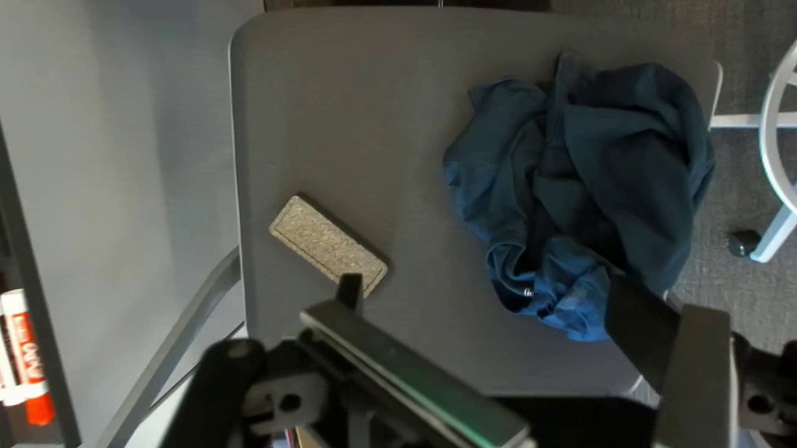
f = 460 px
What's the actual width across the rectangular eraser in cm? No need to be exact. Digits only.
6
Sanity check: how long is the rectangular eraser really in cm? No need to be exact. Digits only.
13
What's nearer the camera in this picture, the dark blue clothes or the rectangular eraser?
dark blue clothes
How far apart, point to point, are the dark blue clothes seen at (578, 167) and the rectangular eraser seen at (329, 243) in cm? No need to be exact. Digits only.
26
